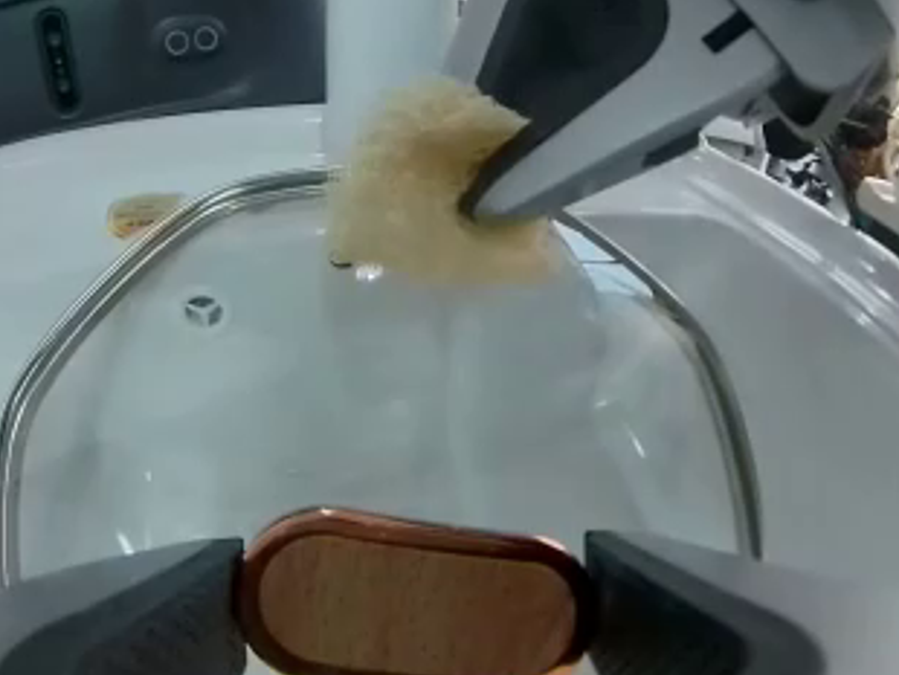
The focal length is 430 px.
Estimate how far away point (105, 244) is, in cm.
17.8
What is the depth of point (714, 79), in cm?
9.2
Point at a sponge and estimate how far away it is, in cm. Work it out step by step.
Location: (416, 181)
Endpoints: (435, 79), (446, 285)
Size in the image = sqrt((446 - 435)**2 + (285 - 79)**2) = 206 px
Actual size ~ 6.4 cm
Distance = focal length * actual size / size in the image = 430 * 6.4 / 206 = 13.4 cm
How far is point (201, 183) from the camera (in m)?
0.220
